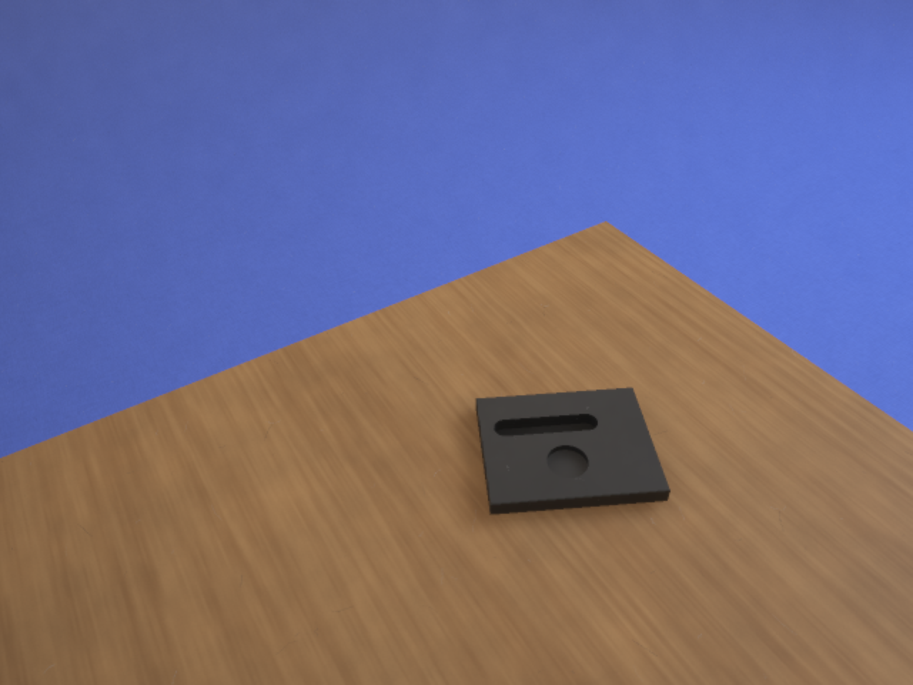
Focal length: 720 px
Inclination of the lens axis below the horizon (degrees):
42
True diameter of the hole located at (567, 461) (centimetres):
2
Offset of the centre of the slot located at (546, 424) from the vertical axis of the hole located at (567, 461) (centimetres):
3
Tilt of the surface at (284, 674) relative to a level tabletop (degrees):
0
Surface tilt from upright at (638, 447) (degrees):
90
